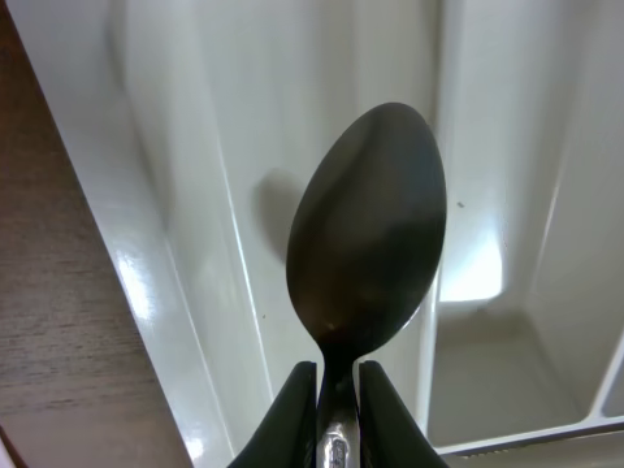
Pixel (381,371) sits 8.5 centimeters from the camera.
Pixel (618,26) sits 12.2 centimeters from the camera.
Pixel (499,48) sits 14.1 centimeters from the camera.
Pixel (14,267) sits 17.6 centimeters from the camera.
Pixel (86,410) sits 22.0 centimeters from the camera.
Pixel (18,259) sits 17.4 centimeters from the camera.
